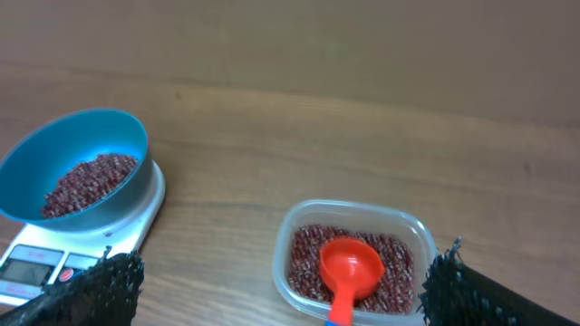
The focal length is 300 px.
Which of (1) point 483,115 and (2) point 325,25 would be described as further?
(1) point 483,115

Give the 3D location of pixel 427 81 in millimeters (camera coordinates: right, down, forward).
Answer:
(236, -136, 494)

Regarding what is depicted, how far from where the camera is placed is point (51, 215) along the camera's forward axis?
34.9 centimetres

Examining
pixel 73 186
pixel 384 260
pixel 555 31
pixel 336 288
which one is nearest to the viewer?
pixel 336 288

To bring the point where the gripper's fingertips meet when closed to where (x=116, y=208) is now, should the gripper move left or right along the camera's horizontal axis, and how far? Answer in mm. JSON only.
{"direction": "left", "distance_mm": 195}

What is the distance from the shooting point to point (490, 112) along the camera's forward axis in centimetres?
51.4

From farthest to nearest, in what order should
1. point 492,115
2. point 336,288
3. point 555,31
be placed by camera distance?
point 492,115 > point 555,31 > point 336,288

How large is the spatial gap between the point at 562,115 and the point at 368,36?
0.355m

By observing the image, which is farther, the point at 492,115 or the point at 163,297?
the point at 492,115

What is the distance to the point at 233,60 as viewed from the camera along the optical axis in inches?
21.56

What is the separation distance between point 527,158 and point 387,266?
0.326m

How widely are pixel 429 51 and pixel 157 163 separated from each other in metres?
0.467

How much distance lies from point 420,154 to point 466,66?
0.508 ft

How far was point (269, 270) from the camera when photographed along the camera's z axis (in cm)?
36.2

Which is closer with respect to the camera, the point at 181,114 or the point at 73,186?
the point at 73,186

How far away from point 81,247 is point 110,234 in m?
0.036

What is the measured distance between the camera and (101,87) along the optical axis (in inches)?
24.07

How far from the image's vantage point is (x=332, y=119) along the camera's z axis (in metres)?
0.532

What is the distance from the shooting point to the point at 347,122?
0.524 meters

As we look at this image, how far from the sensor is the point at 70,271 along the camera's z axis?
1.135 feet

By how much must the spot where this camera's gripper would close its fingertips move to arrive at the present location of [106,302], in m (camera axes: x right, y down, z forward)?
(-0.047, 0.002, -0.018)

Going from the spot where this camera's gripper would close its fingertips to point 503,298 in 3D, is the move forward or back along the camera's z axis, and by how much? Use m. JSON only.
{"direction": "back", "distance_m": 0.028}

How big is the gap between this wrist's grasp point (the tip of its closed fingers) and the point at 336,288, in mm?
210

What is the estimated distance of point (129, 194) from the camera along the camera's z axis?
0.335m

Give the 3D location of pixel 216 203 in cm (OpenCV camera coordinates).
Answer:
(-10.3, 6.0, 42.5)

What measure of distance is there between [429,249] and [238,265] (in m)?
0.220

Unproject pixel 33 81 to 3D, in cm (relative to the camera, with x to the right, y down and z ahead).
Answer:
(-55.0, -17.2, 63.0)
